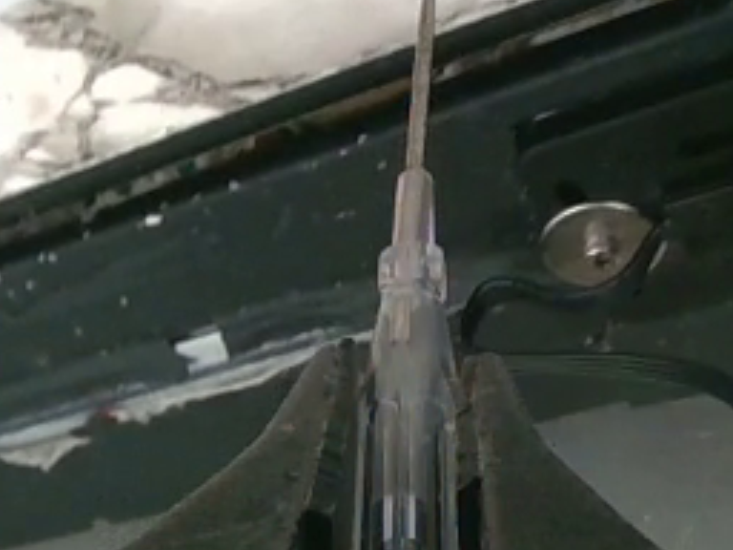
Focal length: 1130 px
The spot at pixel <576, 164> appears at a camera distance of 26 cm.
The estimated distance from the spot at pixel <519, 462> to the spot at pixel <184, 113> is 18 cm.
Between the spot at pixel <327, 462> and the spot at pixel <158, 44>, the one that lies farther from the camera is the spot at pixel <158, 44>.
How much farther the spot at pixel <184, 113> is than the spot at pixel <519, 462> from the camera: 16 cm.
